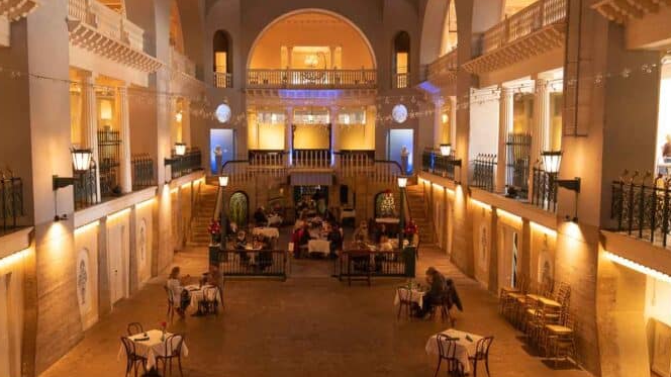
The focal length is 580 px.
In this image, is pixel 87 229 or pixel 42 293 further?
pixel 87 229

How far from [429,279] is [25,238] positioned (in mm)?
8416

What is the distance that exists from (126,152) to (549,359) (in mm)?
11176

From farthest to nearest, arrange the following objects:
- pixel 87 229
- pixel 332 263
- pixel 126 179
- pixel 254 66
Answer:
pixel 254 66 > pixel 332 263 > pixel 126 179 > pixel 87 229

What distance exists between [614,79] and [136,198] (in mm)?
11812

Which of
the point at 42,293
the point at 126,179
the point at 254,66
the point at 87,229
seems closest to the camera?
the point at 42,293

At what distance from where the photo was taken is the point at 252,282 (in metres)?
16.7

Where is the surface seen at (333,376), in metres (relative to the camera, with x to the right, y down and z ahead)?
(-0.03, 3.27, 10.21)

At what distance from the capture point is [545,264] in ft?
42.3

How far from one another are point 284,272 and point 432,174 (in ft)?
27.4

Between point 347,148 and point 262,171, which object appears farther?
point 347,148

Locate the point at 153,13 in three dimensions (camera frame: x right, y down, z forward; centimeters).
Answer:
(-526, -504, 1652)

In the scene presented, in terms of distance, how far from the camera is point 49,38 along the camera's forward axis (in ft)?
33.4

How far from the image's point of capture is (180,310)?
13.3 m

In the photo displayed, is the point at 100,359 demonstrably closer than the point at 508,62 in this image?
Yes

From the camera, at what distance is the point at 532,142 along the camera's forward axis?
44.7 ft

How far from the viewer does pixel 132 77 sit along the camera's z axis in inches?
617

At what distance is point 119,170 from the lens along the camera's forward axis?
15090mm

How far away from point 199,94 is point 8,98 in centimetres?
1528

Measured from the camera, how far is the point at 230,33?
87.0 feet

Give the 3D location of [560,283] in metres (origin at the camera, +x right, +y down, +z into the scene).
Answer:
(4.35, 1.84, 11.54)

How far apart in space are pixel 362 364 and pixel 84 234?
6.62m

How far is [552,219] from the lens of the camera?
1182 centimetres
